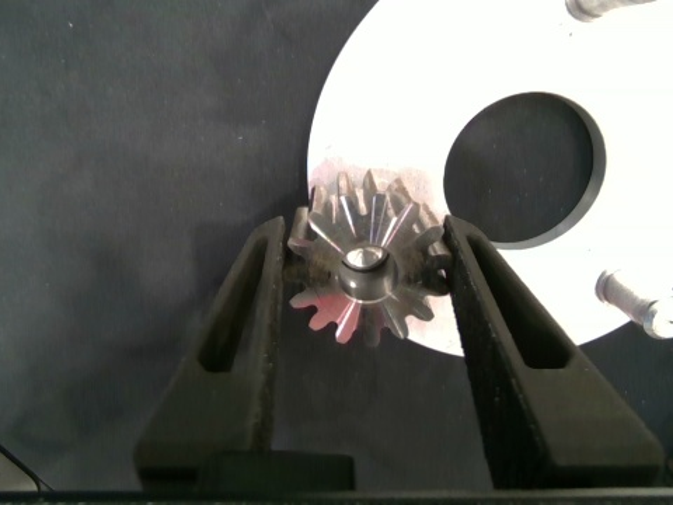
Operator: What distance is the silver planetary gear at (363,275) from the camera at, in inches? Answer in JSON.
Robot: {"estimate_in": 4.4}
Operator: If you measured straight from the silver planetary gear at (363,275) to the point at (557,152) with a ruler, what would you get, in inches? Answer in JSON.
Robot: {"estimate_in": 3.3}
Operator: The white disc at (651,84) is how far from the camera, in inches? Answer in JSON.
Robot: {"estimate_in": 5.3}
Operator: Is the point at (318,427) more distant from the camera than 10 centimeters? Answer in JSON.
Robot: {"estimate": true}
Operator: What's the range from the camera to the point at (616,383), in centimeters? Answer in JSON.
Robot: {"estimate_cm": 18.2}
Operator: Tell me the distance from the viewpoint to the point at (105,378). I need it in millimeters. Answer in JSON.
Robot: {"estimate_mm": 185}
